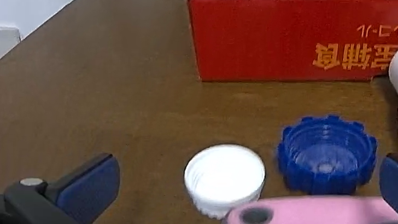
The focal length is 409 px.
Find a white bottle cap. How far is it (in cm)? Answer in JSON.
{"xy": [224, 180], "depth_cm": 20.1}
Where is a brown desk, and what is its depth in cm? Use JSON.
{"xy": [78, 41], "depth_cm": 39.2}
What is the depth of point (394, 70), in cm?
27.0
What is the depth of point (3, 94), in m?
0.310
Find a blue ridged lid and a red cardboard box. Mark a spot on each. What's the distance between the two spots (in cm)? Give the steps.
Blue ridged lid: at (326, 154), depth ≈ 21.8 cm
Red cardboard box: at (362, 41), depth ≈ 28.5 cm
Gap across the image ≈ 7.4 cm
Depth gap = 28.5 − 21.8 = 6.7 cm
Distance = √(gap across the image² + depth gap²) = √(7.4² + 6.7²) = 10.0 cm
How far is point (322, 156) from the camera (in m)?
0.216
